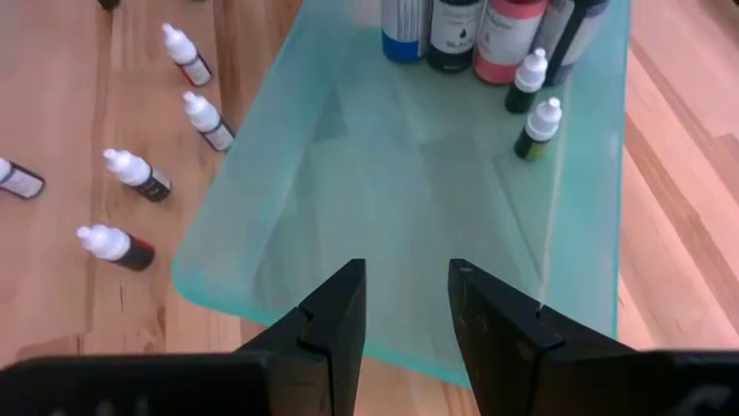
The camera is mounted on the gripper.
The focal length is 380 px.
From the hand's current position, the small bottle at pixel (127, 165) is to the left.
In the wrist view, the vertical jog that puts the tool tip in line with the white-capped bottle at pixel (206, 119) is 1.0 inches up.
For alignment with the white-capped bottle at pixel (206, 119), the direction of travel is left.
Counting only the direction the gripper points, the white-capped bottle at pixel (206, 119) is ahead of the jaw tips by 5.8 inches.
